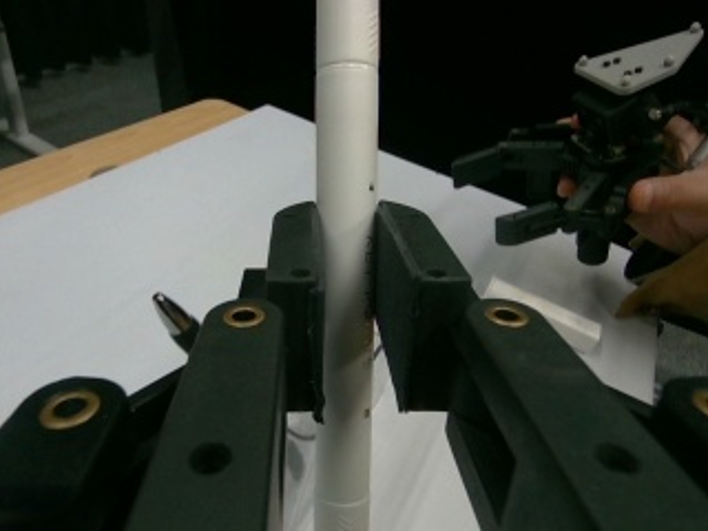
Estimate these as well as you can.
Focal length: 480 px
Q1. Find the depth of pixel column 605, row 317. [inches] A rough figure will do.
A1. roughly 17 inches

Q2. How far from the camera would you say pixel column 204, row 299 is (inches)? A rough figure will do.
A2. roughly 14 inches

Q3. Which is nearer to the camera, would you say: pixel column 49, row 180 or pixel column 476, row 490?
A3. pixel column 476, row 490

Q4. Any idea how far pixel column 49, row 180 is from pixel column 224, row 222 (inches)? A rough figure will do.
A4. roughly 8 inches

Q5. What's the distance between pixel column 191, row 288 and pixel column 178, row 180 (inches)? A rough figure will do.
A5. roughly 6 inches

